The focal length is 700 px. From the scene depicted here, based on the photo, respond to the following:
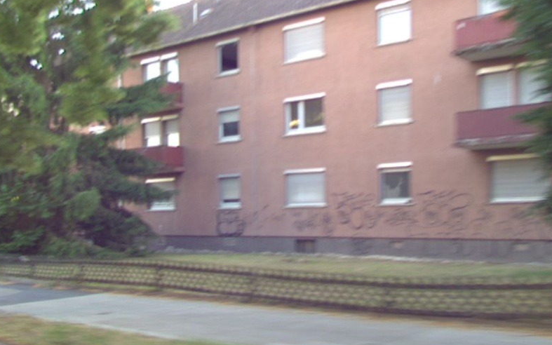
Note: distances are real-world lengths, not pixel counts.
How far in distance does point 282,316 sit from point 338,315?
84 cm

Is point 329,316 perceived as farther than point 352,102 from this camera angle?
No

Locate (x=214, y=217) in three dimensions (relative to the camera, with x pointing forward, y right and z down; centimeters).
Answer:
(2966, -262, 188)

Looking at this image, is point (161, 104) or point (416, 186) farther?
point (161, 104)

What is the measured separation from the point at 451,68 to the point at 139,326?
16.5 m

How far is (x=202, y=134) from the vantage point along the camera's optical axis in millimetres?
30341

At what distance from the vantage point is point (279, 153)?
2761cm

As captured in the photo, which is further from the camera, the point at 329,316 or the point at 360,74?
the point at 360,74

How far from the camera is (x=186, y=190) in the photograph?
30.9 meters

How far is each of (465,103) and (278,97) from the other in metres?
7.71

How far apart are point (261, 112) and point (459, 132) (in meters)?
8.95

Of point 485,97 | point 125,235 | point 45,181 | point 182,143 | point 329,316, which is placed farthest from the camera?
point 182,143

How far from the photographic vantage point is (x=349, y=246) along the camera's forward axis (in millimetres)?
25528

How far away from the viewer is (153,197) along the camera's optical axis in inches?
978

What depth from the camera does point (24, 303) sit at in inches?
497

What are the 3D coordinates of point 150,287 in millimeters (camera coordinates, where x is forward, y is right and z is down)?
(13376, -2437, 2177)

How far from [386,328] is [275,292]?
14.3 feet

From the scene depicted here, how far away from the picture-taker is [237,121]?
29.1m

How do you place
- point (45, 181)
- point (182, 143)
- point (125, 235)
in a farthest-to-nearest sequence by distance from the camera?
1. point (182, 143)
2. point (45, 181)
3. point (125, 235)

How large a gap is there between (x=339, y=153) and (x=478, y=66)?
5.73 metres

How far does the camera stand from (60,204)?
24110 millimetres

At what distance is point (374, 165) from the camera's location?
82.1 ft

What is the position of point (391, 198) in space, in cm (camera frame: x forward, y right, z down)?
(2745, 447, 100)
